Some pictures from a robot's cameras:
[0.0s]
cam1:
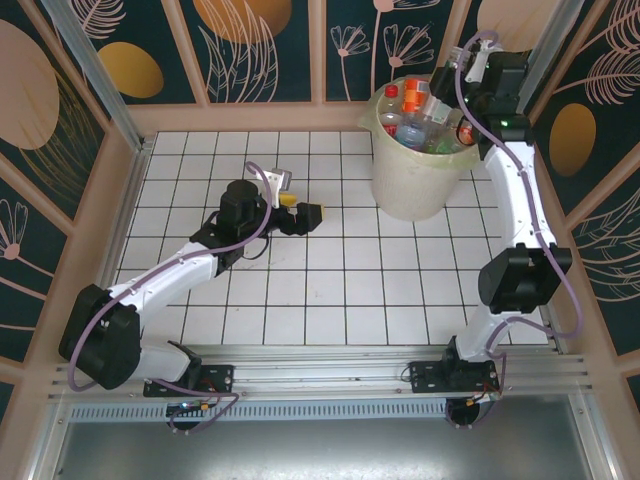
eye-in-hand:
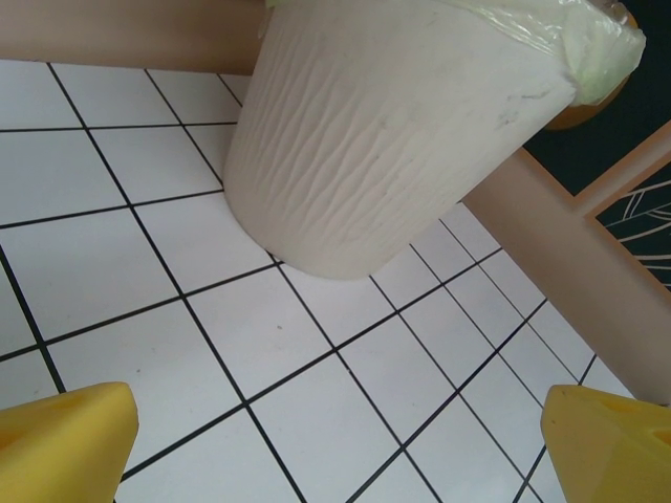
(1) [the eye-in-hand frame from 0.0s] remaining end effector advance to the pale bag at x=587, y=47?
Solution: Approximately 20.8 centimetres.
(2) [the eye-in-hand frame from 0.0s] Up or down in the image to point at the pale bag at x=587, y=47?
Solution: Up.
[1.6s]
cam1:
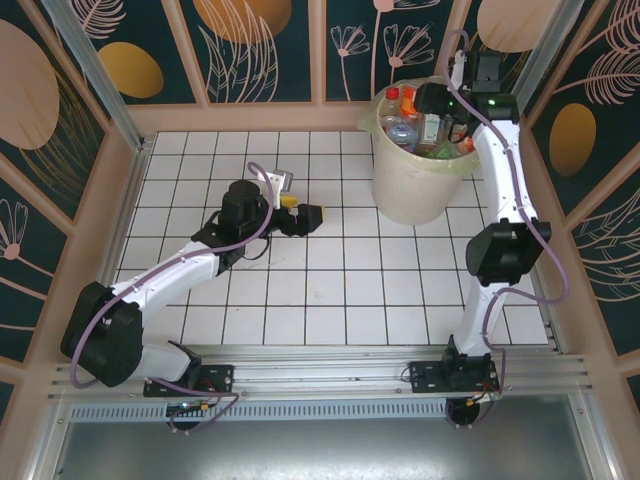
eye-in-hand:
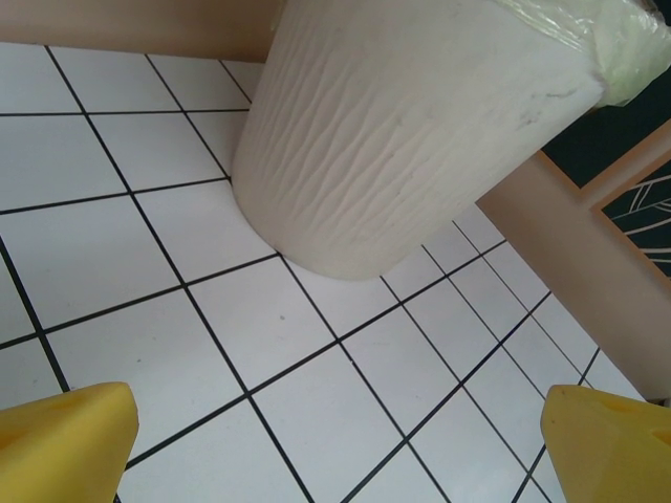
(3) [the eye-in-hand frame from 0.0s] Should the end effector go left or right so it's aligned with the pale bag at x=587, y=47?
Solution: Right.
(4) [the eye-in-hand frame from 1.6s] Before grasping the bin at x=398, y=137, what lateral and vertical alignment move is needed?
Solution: Right: 4.1 centimetres and up: 1.8 centimetres.
